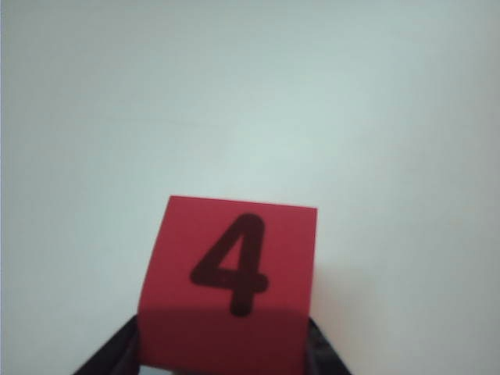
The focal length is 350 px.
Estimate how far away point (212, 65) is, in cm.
22.2
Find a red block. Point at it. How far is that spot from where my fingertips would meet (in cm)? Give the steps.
Where the fingertips would meet: at (221, 330), depth ≈ 9.5 cm
Red block: at (226, 294), depth ≈ 9.7 cm
Forward = object depth − fingertip depth = 9.7 − 9.5 = 0.2 cm
Right of the fingertips ≈ 0.1 cm
Down from the fingertips ≈ -0.9 cm
Distance = √(forward² + right² + down²) = √(0.2² + 0.1² + (-0.9)²) = 0.9 cm
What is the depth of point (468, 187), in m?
0.166
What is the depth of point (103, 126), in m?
0.205
